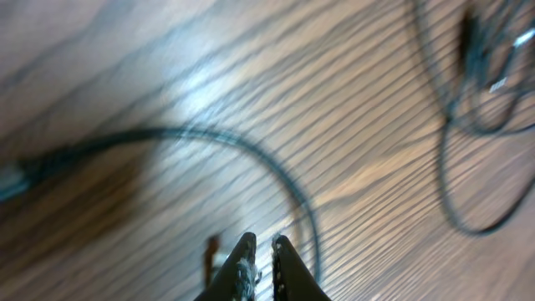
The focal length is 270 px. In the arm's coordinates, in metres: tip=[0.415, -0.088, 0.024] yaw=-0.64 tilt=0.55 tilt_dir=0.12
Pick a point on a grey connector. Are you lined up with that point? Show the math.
Grey connector: at (13, 179)
Where the gripper would land: (236, 217)
Offset right in the image ≈ -0.079 m
Offset up in the image ≈ 0.024 m
Image right, in the arm's axes = (cos(yaw), sin(yaw)) = (cos(-0.64), sin(-0.64)) = (0.802, -0.597)
Image up, in the arm's axes = (-sin(yaw), cos(yaw)) = (0.597, 0.802)
Move = offset right * image right + offset up * image up = -0.079 * (0.802, -0.597) + 0.024 * (0.597, 0.802) = (-0.049, 0.066) m
Goal = tip + move = (0.415, -0.088) + (-0.049, 0.066) = (0.366, -0.022) m
Distance to move = sqrt((-0.049)^2 + 0.066^2) = 0.082 m
Lined up (within 0.02 m)? 0.082 >= 0.02, so no
